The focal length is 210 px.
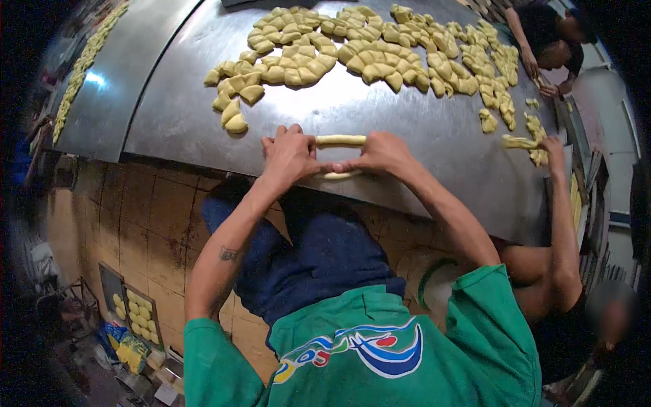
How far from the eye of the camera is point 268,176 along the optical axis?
0.970ft

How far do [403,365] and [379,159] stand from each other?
0.302 meters

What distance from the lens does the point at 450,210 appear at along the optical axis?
0.951 ft

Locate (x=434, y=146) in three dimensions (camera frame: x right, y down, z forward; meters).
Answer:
(0.231, -0.143, 0.402)

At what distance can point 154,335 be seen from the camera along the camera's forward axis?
42.22 inches

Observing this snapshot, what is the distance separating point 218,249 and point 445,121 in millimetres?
525

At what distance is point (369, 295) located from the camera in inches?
15.26

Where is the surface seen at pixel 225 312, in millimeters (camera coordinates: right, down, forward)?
(-731, 719, 1222)

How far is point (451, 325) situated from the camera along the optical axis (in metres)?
0.224

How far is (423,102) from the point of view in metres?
0.400

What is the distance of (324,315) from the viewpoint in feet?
1.258

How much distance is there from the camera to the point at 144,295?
40.88 inches

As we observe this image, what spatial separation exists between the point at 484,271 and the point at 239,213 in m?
0.363

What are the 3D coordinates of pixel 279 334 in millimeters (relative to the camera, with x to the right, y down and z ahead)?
(-107, 267, 388)

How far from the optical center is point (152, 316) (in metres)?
1.069
